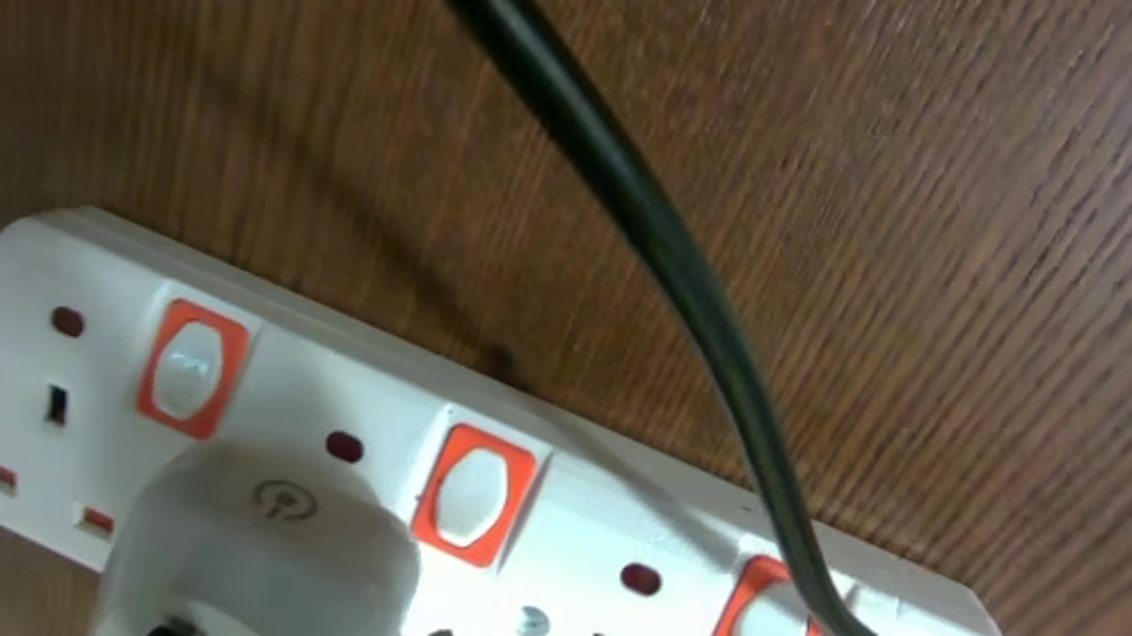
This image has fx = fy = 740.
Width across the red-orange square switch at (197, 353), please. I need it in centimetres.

I'd put it at 1.6 centimetres.

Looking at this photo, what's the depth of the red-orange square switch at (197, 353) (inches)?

Estimated at 5.1 inches.

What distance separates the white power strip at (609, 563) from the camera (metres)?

About 0.124 metres from the camera.

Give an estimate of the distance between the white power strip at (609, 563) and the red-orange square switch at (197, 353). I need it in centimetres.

It comes to 7.9 centimetres.

